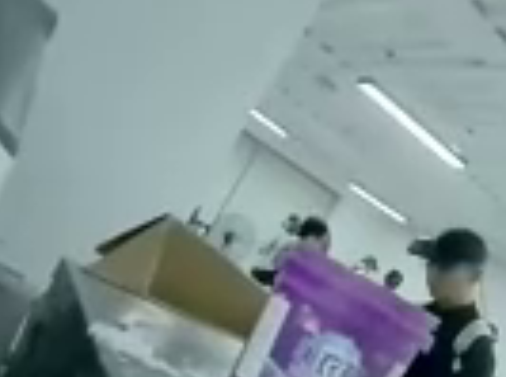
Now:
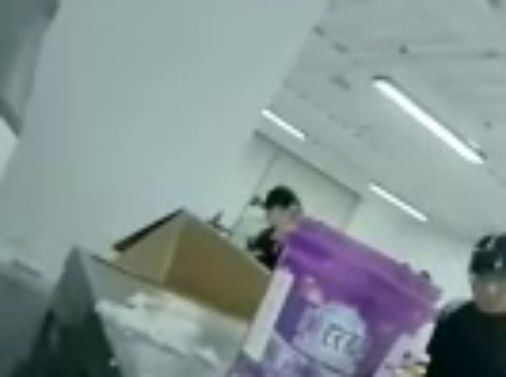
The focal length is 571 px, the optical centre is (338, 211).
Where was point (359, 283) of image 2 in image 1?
[355, 313]
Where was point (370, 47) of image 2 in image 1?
[357, 50]
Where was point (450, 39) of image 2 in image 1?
[437, 45]
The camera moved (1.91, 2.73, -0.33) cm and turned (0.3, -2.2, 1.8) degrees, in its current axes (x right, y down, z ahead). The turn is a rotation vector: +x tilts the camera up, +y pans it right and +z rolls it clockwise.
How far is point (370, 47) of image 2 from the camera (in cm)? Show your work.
In image 1: (357, 50)
Lens distortion: small
Without the rotation = (357, 50) rotated by (-0.3, 2.2, -1.8) degrees = (374, 52)
Shift in y = 52 - 47 = 5 px, too small to triangulate
Depth by eye ≈ 409.9 cm
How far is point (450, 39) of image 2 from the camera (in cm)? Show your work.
In image 1: (437, 45)
Lens distortion: small
Without the rotation = (437, 45) rotated by (-0.3, 2.2, -1.8) degrees = (454, 44)
Shift in y = 44 - 39 = 5 px, too small to triangulate
Depth by eye ≈ 342.8 cm
